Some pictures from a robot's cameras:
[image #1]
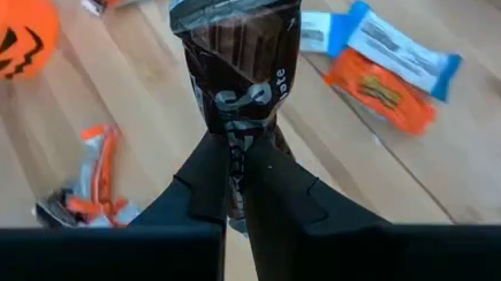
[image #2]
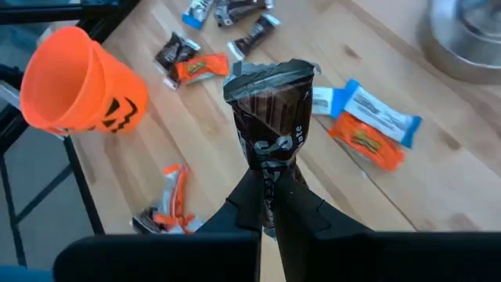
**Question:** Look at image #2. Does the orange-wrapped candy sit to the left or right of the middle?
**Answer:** right

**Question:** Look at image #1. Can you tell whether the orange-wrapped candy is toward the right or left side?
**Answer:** right

